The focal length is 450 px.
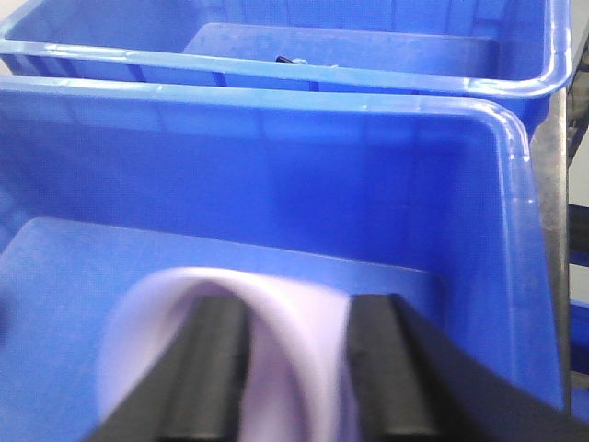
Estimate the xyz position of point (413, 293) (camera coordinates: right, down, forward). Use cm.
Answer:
(9.2, 6.7, 34.9)

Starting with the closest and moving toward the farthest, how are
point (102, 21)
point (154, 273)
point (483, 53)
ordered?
1. point (154, 273)
2. point (102, 21)
3. point (483, 53)

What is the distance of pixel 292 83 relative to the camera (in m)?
0.290

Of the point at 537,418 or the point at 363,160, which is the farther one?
the point at 363,160

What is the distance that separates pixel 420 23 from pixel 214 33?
10.48 inches

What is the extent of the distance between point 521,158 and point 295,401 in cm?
15.9

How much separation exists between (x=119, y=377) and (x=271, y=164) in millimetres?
179

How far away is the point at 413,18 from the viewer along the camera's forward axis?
54.8 cm

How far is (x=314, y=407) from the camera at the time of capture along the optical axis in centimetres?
11.2

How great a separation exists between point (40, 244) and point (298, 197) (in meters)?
0.262

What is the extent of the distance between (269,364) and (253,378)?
0.034 ft

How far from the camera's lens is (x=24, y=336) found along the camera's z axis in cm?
37.3

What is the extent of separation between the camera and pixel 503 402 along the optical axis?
0.221 ft

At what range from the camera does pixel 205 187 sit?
34.4 centimetres

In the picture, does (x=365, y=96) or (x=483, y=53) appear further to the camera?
(x=483, y=53)

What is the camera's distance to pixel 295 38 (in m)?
0.594

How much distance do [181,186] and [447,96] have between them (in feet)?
0.659

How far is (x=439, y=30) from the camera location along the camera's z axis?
21.61 inches

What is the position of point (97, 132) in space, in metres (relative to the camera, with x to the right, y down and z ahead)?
(-0.137, -0.052, 0.326)

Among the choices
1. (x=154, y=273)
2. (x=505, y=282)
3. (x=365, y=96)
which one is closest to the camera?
(x=505, y=282)

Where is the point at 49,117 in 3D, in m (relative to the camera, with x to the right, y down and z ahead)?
(-0.171, -0.062, 0.327)

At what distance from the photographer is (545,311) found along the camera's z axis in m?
0.170
